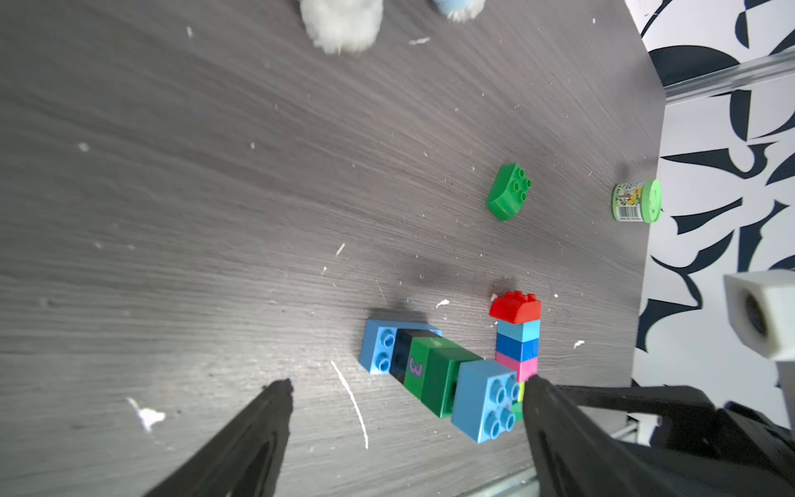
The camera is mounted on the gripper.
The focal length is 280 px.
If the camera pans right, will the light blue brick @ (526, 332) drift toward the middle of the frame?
yes
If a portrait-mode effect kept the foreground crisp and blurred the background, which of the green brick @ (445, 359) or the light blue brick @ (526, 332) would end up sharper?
the green brick
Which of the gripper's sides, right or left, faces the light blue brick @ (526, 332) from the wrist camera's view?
right
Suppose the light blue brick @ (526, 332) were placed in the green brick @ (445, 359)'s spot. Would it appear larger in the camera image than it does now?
yes
